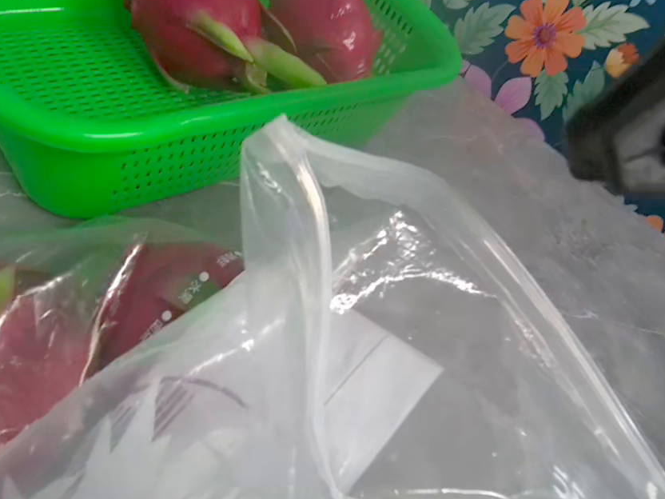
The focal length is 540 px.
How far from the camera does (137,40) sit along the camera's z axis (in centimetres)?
45.2

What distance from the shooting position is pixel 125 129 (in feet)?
0.801

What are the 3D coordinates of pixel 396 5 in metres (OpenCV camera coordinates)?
(0.054, -0.201, 0.479)

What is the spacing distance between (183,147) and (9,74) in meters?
0.177

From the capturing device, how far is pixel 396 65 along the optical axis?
1.551 ft

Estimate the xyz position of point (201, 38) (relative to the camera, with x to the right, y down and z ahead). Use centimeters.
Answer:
(-9.6, -14.2, 38.0)

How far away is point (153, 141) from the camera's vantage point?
25.5cm

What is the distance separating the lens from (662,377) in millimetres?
466

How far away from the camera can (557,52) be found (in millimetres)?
668

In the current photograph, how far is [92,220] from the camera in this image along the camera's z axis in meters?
0.316

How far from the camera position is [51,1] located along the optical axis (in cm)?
42.0

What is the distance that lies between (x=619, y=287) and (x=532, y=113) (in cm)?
27.4

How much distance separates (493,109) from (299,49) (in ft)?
1.014

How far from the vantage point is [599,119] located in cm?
12.5

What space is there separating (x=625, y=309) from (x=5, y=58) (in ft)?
1.799

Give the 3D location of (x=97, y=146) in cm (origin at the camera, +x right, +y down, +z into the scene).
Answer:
(-10.9, -4.4, 23.9)
